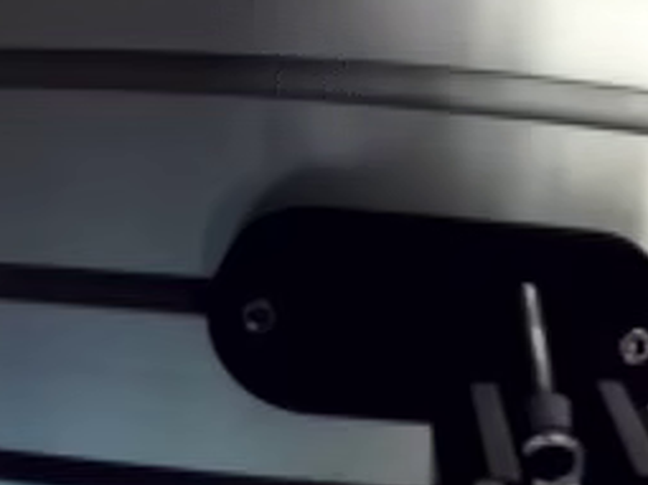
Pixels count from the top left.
Please tell me the depth of the desk located at (x=64, y=148) as seen from the camera. Give it in cm. Just the number.
20.9

Along the viewing direction, how far away is the small bright screw located at (x=257, y=318)? Give it in cm. Just the number.
20.8

I'd like the distance from the camera to the black oval plate located at (x=369, y=313). Give it in cm. Just the number.
20.5

Give me the depth of point (x=499, y=176). Give it in cm. Just the number.
20.5

What is the distance between the camera and point (x=214, y=359)? Give it in cm. Just the number.
22.2

